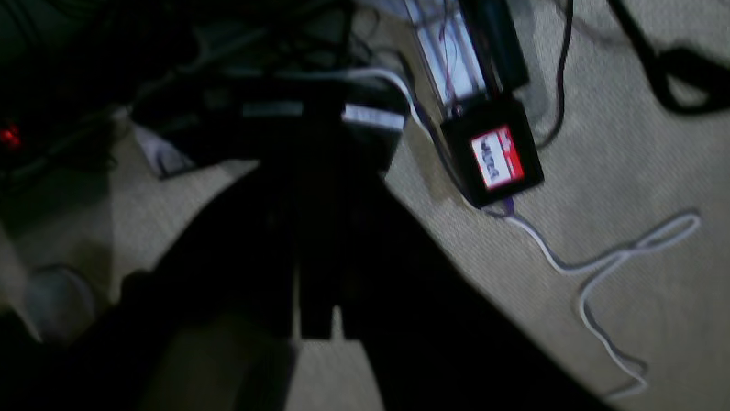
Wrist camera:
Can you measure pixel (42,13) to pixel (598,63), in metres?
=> 0.734 metres or so.
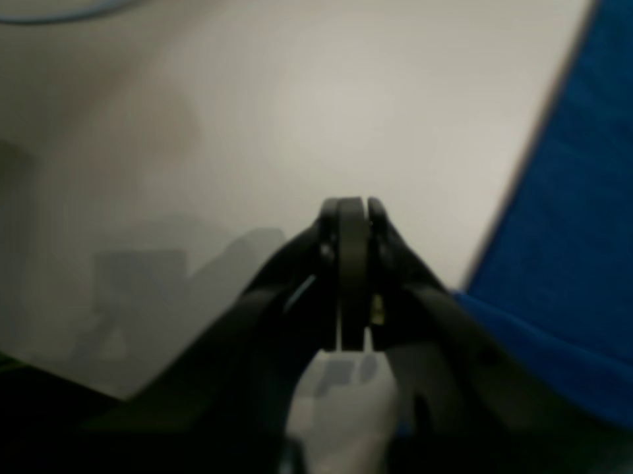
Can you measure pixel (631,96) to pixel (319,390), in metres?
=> 0.232 metres or so.
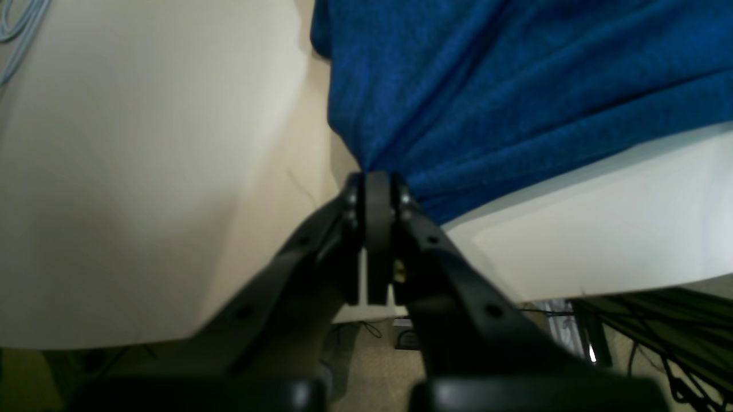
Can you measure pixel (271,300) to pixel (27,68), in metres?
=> 0.375 metres or so.
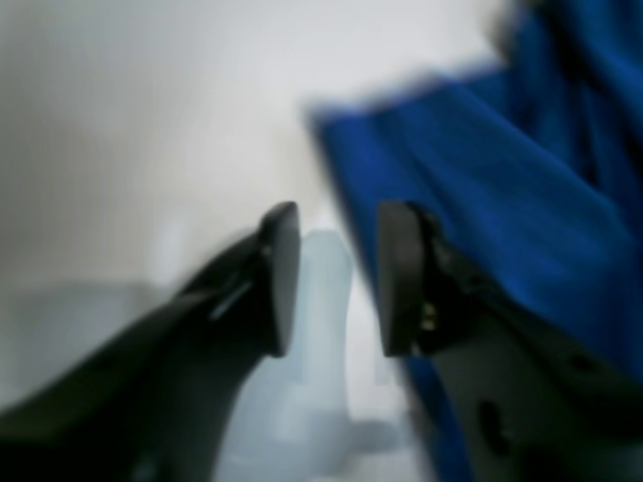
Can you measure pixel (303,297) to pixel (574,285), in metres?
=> 0.114 metres or so.
